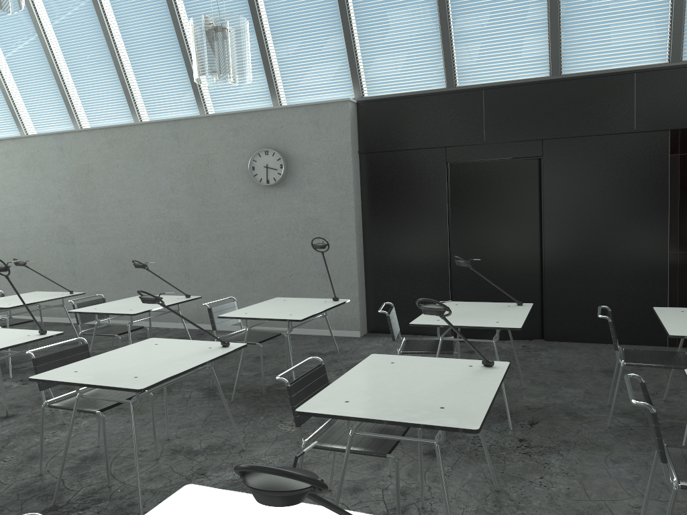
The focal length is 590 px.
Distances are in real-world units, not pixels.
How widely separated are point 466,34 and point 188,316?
14.7 ft

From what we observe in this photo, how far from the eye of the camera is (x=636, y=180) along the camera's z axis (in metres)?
5.45

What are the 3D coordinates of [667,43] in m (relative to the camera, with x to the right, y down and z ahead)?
(2.84, -1.87, 5.21)

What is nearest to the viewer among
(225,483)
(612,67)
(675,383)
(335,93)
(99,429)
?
(225,483)

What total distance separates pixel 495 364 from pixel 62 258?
6.82 metres

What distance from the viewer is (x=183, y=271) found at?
7.21 m

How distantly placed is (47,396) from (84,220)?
137 inches

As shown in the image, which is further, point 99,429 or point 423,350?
point 423,350

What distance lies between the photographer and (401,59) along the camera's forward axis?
6082 millimetres

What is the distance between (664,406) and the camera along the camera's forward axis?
4.00 meters

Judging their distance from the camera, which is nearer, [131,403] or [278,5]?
[131,403]

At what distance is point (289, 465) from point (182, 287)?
431cm

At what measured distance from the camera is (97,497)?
3.05 metres

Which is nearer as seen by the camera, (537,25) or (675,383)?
(675,383)

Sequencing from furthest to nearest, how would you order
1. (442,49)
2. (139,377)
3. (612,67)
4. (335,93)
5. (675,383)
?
(335,93), (442,49), (612,67), (675,383), (139,377)

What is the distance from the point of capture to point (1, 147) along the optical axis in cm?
814

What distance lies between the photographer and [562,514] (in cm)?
271

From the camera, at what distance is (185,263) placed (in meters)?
7.19

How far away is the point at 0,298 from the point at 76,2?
3639 millimetres

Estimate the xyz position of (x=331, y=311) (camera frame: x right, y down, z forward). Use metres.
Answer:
(-0.14, 0.59, 6.53)

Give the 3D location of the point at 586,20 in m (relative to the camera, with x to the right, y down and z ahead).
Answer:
(2.18, -2.13, 5.35)

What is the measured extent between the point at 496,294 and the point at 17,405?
4344 millimetres

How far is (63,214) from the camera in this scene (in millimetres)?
7837
